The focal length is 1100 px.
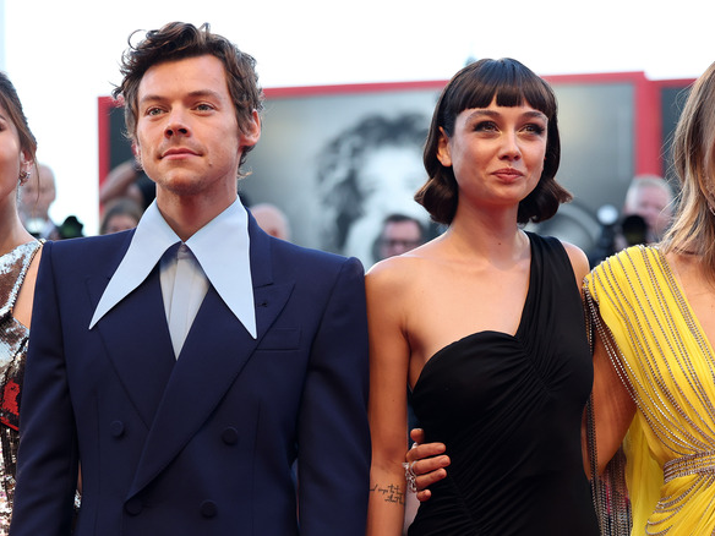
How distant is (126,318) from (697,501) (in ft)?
5.44

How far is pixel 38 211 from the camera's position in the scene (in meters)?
6.27

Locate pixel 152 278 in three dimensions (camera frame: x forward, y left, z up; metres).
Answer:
(2.87, 0.53, -0.03)

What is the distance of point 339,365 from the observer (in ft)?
9.25

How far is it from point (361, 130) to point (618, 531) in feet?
18.4

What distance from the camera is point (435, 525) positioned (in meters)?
3.09

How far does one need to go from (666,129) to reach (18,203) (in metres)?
5.62

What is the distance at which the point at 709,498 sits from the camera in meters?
3.07

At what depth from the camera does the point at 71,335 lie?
110 inches

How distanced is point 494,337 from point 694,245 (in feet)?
2.47

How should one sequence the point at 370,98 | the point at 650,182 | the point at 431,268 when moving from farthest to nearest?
the point at 370,98, the point at 650,182, the point at 431,268

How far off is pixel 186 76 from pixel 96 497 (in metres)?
1.12

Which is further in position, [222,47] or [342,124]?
[342,124]

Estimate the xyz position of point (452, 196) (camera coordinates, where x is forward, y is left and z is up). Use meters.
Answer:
(3.45, -0.30, 0.22)

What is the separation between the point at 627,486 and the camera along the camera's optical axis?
135 inches

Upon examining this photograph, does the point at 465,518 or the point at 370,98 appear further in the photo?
the point at 370,98

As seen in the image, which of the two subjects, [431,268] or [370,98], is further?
[370,98]

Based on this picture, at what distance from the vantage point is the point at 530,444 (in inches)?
119

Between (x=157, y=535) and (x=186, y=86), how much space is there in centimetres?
116

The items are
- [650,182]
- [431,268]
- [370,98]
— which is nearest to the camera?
[431,268]

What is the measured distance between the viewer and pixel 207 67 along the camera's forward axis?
2982 mm

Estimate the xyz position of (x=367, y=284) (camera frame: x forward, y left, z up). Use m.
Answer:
(3.22, -0.03, -0.05)

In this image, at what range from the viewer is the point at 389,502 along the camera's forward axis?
3102 mm
